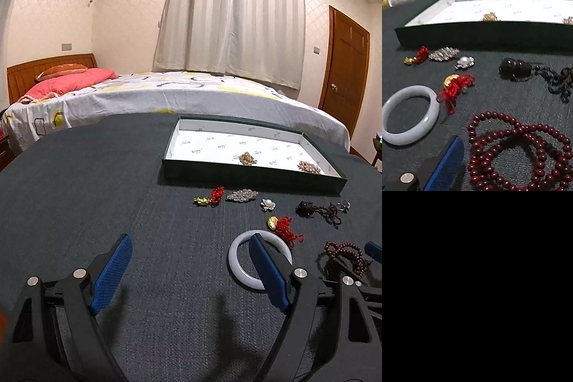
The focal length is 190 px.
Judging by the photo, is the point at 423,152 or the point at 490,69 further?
the point at 490,69

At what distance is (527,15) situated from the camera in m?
0.29

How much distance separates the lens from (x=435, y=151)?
0.15 meters

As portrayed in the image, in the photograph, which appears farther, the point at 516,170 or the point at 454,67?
the point at 454,67

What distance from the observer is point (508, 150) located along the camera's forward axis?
13.4 centimetres

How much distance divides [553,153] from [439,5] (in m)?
0.37

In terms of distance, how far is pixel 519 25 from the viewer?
20.3 centimetres

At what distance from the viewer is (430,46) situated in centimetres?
27.6

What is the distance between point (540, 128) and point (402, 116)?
0.440 ft

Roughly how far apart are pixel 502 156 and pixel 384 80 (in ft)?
0.63

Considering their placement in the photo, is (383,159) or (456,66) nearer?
(383,159)

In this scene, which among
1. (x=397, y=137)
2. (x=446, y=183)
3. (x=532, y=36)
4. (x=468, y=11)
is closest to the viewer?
(x=446, y=183)

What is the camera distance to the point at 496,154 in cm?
13.1

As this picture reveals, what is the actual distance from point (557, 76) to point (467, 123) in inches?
3.62

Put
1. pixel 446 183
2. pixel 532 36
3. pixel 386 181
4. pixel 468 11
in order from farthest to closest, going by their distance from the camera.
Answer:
pixel 468 11 → pixel 532 36 → pixel 386 181 → pixel 446 183

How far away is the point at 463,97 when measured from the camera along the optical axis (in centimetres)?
18.4

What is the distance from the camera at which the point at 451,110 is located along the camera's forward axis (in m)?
0.17

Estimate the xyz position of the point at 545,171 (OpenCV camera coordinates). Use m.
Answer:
(0.042, 0.051, 0.114)

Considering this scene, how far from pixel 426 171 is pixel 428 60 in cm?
18.9

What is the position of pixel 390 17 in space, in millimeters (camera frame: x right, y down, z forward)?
(-258, -205, 475)

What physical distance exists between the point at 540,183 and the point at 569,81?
10.0cm

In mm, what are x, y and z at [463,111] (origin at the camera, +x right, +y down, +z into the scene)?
(-13, 14, 171)

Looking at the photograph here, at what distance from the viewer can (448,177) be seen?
0.09 metres
